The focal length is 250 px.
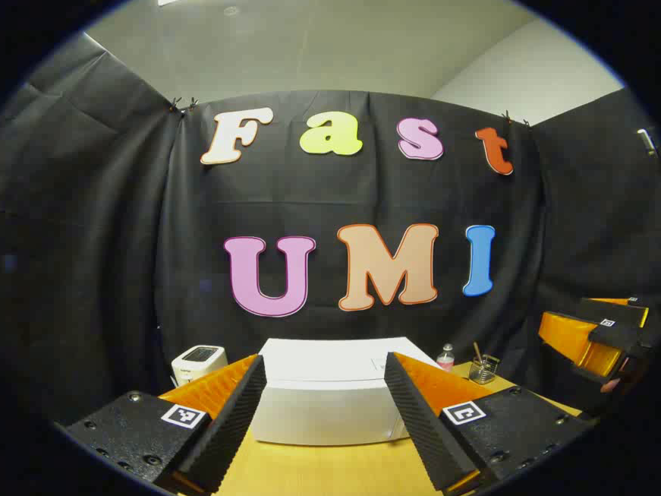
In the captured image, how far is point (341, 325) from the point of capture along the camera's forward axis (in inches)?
29.80

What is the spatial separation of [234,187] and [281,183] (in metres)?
0.166

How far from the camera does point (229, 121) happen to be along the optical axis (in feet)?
2.721

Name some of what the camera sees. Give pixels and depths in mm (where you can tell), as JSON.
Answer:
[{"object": "white microwave oven", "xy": [328, 395]}, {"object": "wooden table", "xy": [321, 478]}, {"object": "small white appliance", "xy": [198, 361], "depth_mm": 544}]

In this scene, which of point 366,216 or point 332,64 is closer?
point 366,216

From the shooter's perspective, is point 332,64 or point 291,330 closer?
point 291,330

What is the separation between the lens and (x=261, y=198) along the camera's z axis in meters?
0.776

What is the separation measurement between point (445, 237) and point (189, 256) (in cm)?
90.0

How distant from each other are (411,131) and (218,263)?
0.917 metres

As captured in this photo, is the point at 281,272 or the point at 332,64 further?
the point at 332,64

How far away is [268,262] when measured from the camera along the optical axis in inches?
29.85

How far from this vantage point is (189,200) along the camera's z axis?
760 millimetres

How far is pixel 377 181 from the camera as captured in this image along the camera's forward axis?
79.9 centimetres

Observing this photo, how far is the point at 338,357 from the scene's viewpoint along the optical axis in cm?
50.2

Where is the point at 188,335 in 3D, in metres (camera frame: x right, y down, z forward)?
(-0.512, 0.362, 0.720)

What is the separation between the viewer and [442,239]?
0.793 meters

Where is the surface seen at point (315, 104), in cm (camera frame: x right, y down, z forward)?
(-5.7, -67.8, 84.7)

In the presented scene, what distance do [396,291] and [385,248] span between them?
167 millimetres
